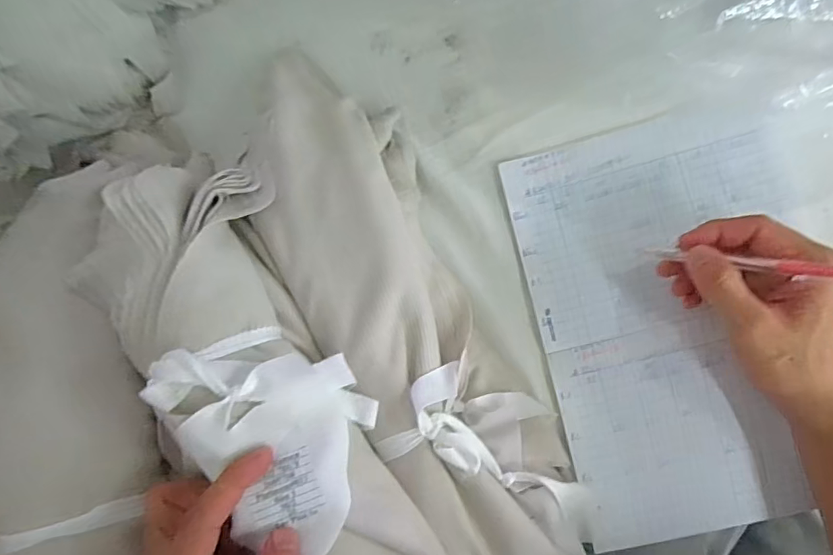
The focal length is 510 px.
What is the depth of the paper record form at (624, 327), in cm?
38.0
